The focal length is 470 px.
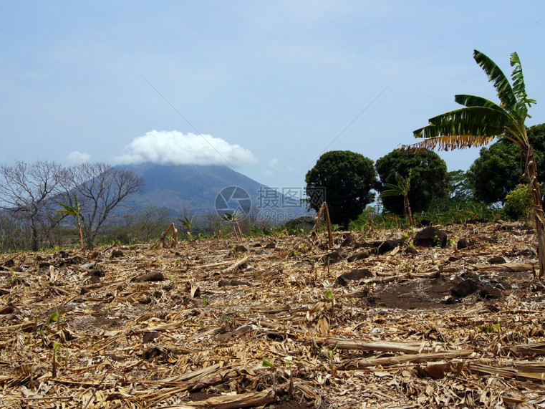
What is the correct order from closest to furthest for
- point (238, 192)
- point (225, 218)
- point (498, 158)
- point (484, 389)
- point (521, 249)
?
point (484, 389), point (521, 249), point (225, 218), point (498, 158), point (238, 192)

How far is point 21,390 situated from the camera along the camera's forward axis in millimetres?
4498

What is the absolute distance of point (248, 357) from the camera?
4.75 m

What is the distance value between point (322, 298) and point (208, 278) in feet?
12.3

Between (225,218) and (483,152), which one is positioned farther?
(483,152)

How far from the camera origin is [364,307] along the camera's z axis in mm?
6438

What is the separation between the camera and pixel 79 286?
983 cm

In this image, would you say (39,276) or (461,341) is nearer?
(461,341)

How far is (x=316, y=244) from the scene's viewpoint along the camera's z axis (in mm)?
13106

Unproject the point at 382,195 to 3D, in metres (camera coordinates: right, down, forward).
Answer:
(4.42, -0.37, 18.81)

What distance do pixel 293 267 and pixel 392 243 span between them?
7.64ft

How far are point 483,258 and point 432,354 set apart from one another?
5.30 m

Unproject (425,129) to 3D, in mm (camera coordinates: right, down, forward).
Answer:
(2570, -1260, 7877)

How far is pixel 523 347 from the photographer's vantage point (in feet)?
14.1

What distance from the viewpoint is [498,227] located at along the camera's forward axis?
13.1 meters

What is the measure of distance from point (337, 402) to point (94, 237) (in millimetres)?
32020

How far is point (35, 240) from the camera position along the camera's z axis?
100ft

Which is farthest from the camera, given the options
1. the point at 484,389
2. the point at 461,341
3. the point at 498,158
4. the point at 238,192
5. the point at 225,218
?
the point at 238,192

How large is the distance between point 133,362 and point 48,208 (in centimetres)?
2978

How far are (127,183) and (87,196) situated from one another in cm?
362

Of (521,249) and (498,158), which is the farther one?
(498,158)

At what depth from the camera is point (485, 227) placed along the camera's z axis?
44.8ft

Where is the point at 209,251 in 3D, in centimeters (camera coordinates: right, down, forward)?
(-194, 146, 1445)
